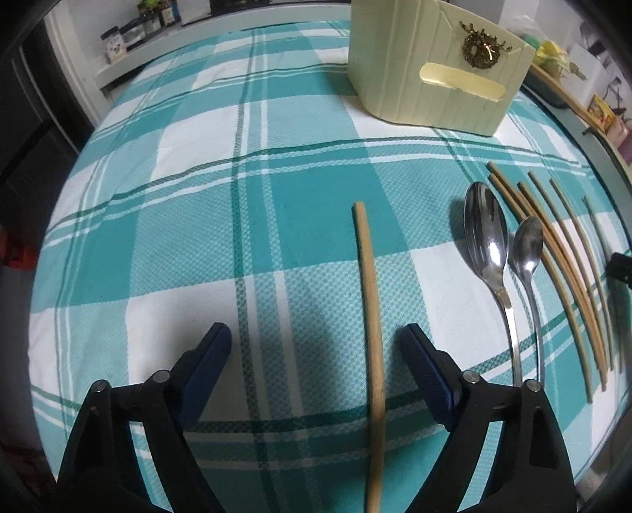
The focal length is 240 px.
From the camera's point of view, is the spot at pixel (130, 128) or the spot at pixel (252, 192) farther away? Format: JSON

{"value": "spot at pixel (130, 128)"}

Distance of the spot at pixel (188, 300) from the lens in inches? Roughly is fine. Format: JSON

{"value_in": 5}

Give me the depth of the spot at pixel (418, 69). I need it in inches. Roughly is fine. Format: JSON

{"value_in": 5}

